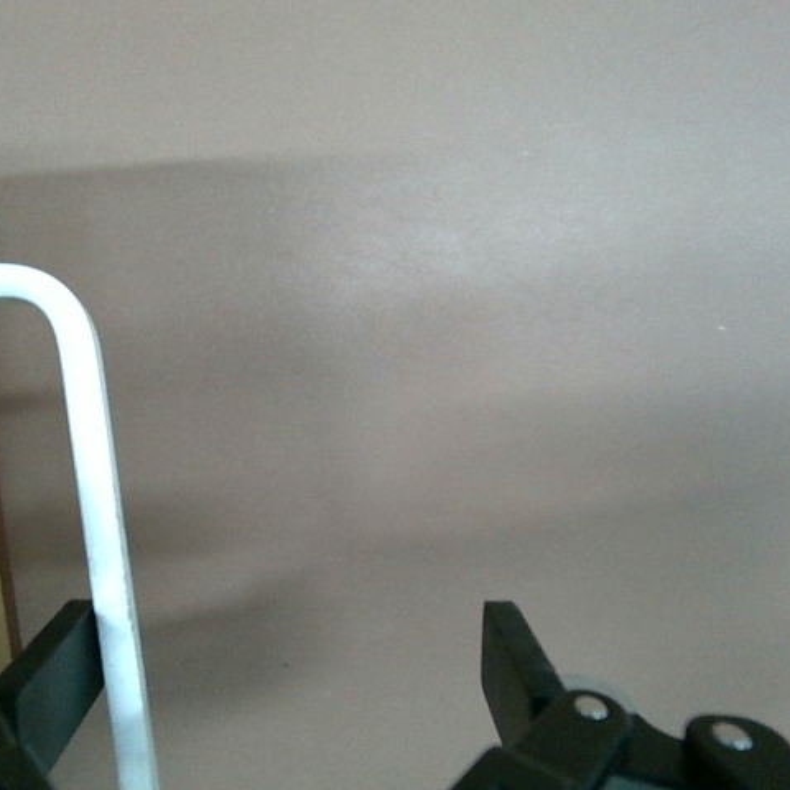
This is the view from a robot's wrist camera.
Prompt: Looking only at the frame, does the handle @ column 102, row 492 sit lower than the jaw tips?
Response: No.

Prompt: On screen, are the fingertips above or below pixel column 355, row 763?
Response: The fingertips appear above pixel column 355, row 763 in the frame.

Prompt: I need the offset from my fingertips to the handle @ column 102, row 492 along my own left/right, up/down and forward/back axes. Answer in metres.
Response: Approximately 0.040 m to the left, 0.045 m up and 0.022 m back.

